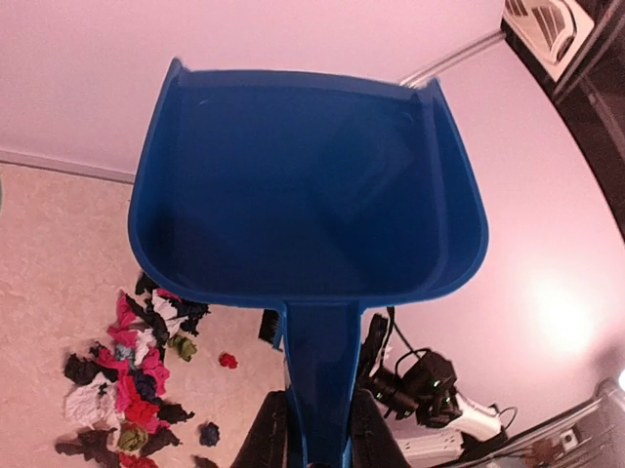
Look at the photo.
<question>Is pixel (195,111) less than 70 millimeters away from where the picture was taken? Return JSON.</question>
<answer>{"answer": false}</answer>
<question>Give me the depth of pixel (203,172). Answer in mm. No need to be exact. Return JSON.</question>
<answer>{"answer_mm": 119}</answer>
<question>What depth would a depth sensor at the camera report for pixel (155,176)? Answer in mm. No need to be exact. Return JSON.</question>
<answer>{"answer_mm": 105}</answer>
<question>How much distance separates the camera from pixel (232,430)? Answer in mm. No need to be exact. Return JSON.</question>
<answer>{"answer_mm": 551}</answer>
